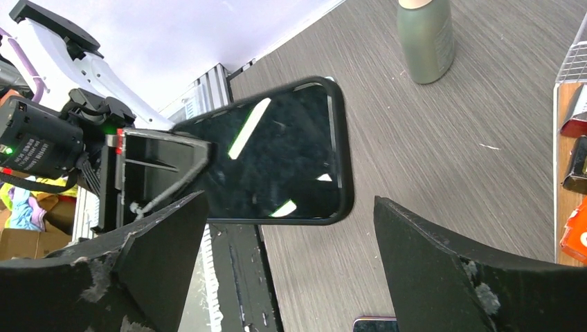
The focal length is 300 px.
Query: Say the depth of the surface at (297, 55).
a) 1.01 m b) 0.41 m c) 0.64 m d) 1.58 m
Result: c)
Query: I'd like the distance from the camera to the surface at (519, 311).
a) 0.03 m b) 0.06 m
Result: b)
Query: How far off is the surface at (430, 55) from whoever took this picture?
a) 0.41 m b) 0.84 m
Result: a)
Query: For this photo, is the surface at (336, 172) or the surface at (91, 209) closer to the camera?
a) the surface at (91, 209) b) the surface at (336, 172)
Result: b)
Query: Distance from camera to the surface at (322, 267) minus distance to the surface at (480, 254): what is it?
a) 0.73 m b) 0.38 m c) 1.40 m d) 2.70 m
Result: b)
Query: How far apart, point to point, are the surface at (480, 254) and the surface at (297, 55)?
a) 0.63 m b) 0.30 m c) 2.67 m d) 1.29 m
Result: a)
Query: How far apart are the surface at (322, 267) and the surface at (430, 55) in real space, point to point?
a) 0.08 m b) 0.34 m c) 0.04 m d) 0.16 m
Result: b)
